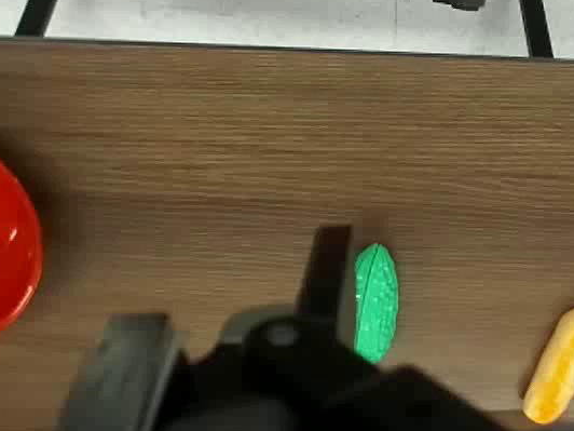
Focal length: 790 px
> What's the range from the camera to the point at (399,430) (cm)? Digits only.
9
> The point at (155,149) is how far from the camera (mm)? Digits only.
573
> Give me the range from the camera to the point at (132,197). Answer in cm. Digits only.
59
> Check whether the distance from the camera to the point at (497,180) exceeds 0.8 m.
No.
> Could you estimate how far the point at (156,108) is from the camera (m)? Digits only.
0.56
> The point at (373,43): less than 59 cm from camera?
No.
